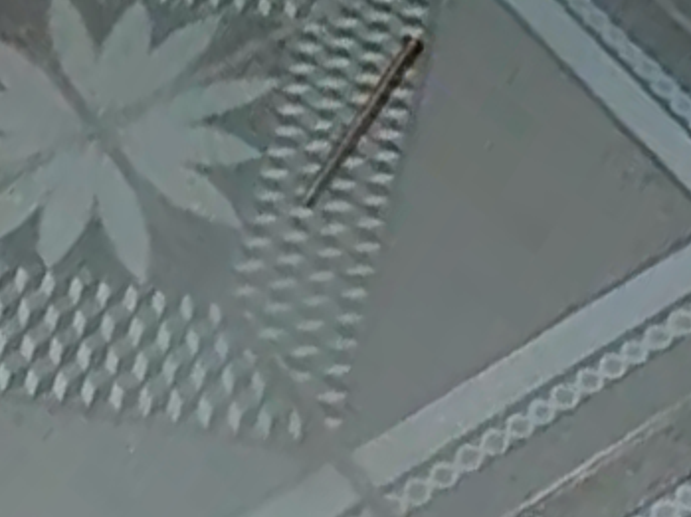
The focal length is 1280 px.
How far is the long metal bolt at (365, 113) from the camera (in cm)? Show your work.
Endpoints: (420, 36), (304, 206)
Physical size: about 11.0 cm
Size in pixels = sqrt((420 - 304)^2 + (206 - 36)^2) = 206 px
Distance from the camera = focal length * physical size / size in pixels = 1280 * 11.0 / 206 = 68.3 cm
